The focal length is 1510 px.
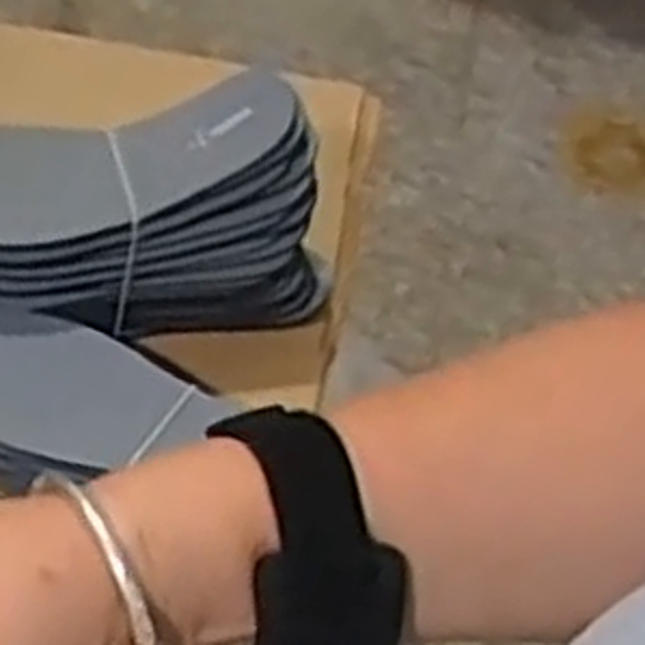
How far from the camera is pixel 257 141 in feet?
2.533

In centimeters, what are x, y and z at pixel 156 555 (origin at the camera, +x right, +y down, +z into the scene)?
(-3.6, 5.1, 32.4)

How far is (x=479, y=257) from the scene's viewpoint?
5.560ft

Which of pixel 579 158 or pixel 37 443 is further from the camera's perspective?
pixel 579 158

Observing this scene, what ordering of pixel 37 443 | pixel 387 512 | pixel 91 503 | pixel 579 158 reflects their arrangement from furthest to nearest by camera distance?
pixel 579 158, pixel 37 443, pixel 387 512, pixel 91 503

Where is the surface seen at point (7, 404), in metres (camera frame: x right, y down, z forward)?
(-0.154, 0.040, 0.726)

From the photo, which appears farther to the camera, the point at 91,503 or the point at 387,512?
the point at 387,512

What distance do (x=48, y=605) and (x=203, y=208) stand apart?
47.2 cm

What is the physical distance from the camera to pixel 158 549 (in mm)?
325

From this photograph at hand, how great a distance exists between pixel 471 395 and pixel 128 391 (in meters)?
0.389

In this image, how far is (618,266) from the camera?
5.685 ft

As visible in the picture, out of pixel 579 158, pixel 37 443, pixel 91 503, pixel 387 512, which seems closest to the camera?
pixel 91 503

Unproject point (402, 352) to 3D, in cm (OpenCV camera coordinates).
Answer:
(8.5, 3.3, 162.7)

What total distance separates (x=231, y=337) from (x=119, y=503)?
1.624 ft

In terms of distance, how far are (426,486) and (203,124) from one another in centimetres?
43.2

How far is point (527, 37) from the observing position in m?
1.941

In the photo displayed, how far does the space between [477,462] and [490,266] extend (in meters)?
1.330

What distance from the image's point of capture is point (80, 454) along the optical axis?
2.372 feet

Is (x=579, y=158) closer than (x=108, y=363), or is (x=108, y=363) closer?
(x=108, y=363)

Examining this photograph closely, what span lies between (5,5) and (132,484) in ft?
5.332

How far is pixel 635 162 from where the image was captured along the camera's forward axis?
1804mm

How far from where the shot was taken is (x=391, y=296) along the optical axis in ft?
5.450

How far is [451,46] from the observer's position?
1.924 m
